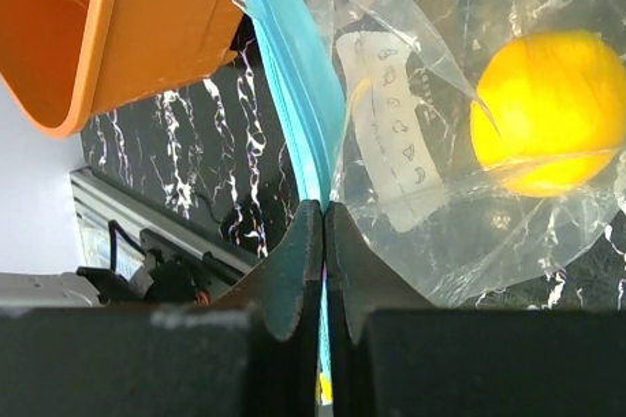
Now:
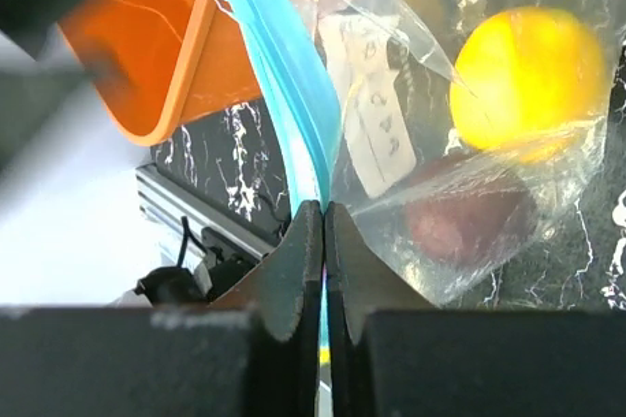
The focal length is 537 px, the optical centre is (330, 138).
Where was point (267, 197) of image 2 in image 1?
[203, 192]
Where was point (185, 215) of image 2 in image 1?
[121, 217]
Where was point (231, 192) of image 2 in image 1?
[168, 189]
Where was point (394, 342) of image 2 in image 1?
on the gripper
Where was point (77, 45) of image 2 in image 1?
out of view
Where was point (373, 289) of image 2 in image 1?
on the gripper
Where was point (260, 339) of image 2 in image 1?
on the gripper
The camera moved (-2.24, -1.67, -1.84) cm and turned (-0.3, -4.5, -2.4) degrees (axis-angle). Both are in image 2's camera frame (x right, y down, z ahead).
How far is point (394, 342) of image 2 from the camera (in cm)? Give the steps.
Match in image 1: it moves with the camera, so can't triangulate
Estimated depth ~ 3.3 cm
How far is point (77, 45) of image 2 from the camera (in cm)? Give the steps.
Match in image 1: out of view, so can't triangulate
Estimated depth ~ 50.0 cm
